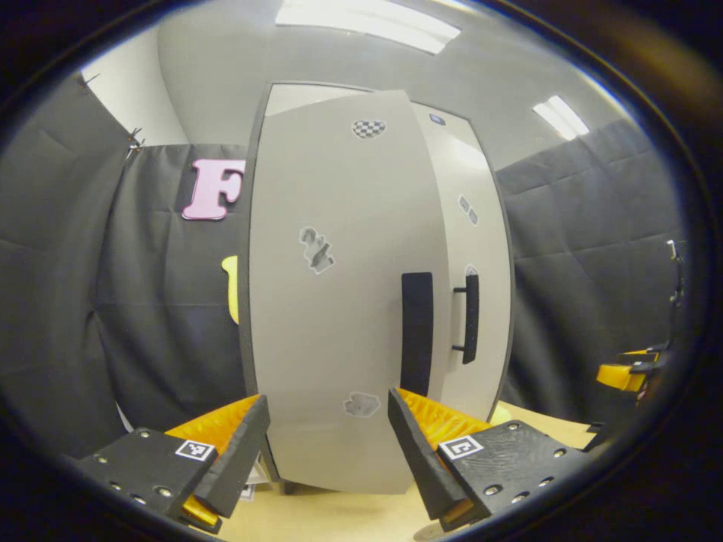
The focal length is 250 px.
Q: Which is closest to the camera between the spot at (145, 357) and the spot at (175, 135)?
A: the spot at (145, 357)
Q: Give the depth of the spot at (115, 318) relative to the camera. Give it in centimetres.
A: approx. 46.1 cm
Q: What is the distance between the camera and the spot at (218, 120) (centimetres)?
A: approx. 158.0 cm
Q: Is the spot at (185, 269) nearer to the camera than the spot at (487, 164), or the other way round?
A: the spot at (487, 164)
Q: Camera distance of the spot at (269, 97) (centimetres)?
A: approx. 34.9 cm
